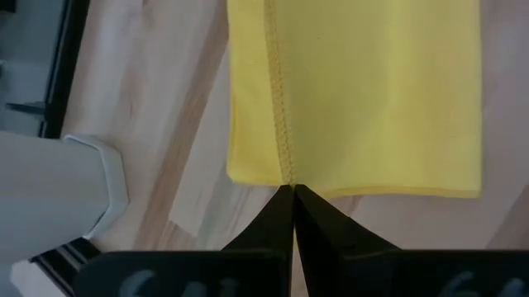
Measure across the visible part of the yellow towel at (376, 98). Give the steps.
True size ≈ 19.3 cm
Edges: (231, 98), (480, 98)
Size in the image = 480 - 231 = 249 px
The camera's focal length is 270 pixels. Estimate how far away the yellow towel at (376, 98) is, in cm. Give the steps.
Depth = focal length · true size / size in the image = 270 · 19.3 / 249 = 20.9 cm
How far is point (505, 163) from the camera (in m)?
0.177
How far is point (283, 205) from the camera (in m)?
0.084
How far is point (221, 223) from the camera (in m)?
0.277
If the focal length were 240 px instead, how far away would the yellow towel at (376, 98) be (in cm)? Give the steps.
Depth = focal length · true size / size in the image = 240 · 19.3 / 249 = 18.6 cm
